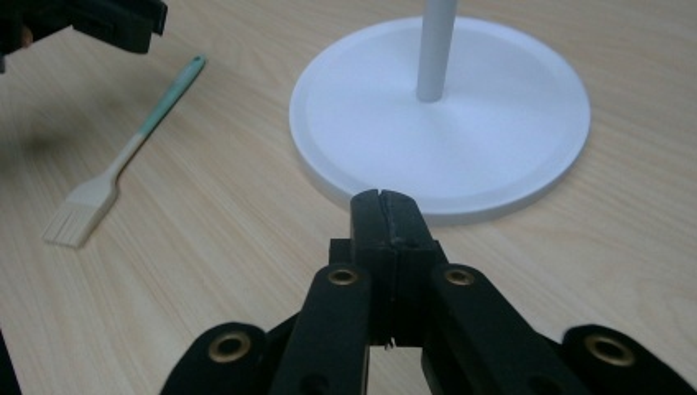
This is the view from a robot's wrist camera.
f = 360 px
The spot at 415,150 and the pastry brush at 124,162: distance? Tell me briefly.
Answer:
They're about 8.5 inches apart.
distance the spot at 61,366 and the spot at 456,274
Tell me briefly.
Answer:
Close to 8.7 inches.
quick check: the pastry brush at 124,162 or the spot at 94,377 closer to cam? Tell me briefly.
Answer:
The spot at 94,377 sits closer.
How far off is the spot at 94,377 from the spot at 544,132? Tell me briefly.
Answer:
Close to 11.6 inches.
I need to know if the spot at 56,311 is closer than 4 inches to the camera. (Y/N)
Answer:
N.
